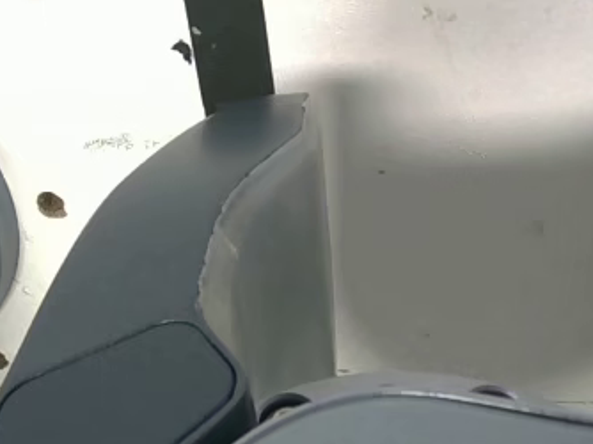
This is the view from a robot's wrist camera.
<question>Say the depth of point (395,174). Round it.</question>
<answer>19 centimetres.</answer>
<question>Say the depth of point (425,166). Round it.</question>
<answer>18 centimetres.</answer>
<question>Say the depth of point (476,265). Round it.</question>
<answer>20 centimetres.</answer>
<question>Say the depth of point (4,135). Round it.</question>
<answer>20 centimetres.</answer>
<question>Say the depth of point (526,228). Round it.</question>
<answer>19 centimetres.</answer>
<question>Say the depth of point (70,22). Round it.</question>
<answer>18 centimetres.</answer>
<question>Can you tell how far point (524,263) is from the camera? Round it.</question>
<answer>19 centimetres.</answer>
